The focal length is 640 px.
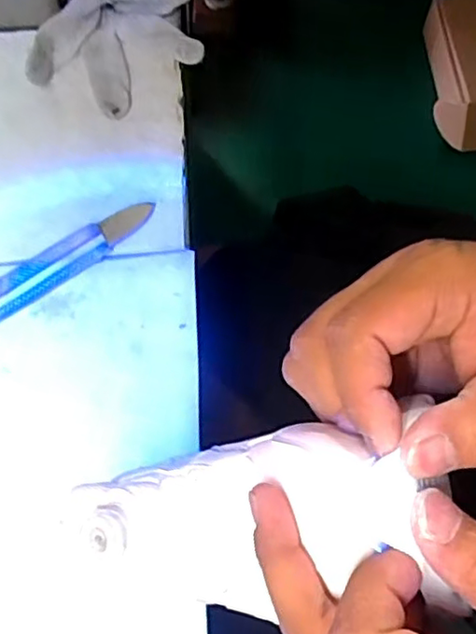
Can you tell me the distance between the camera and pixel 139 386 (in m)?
0.428

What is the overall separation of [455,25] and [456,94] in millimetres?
123

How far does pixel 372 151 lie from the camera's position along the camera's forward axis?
1446 mm

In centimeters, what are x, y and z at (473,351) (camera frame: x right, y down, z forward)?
(8.8, 1.3, 23.6)

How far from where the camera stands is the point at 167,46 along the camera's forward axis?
48.7 cm

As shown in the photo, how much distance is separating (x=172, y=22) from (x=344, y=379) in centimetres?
39.1

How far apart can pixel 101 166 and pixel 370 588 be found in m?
0.357

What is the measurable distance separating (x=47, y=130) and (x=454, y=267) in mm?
357

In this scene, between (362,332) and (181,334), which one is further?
(181,334)

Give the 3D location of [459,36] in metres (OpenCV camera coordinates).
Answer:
(0.410, -0.519, 1.153)

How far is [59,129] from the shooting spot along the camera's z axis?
479 millimetres

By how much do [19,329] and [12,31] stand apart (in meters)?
0.242

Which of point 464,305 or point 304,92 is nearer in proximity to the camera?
point 464,305

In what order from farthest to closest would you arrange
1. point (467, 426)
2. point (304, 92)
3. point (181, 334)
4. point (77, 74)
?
point (304, 92), point (77, 74), point (181, 334), point (467, 426)

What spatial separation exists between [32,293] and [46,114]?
14.8 centimetres

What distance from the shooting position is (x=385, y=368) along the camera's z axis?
22.5cm

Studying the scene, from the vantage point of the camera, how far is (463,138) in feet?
4.041

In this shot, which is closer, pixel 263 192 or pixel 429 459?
pixel 429 459

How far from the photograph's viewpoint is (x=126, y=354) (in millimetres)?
432

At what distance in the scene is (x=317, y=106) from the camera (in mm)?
1405

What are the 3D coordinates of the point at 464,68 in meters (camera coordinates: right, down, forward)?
(0.426, -0.468, 1.175)

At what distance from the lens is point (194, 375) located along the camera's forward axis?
422mm

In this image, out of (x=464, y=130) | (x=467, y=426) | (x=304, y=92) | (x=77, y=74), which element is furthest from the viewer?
(x=304, y=92)
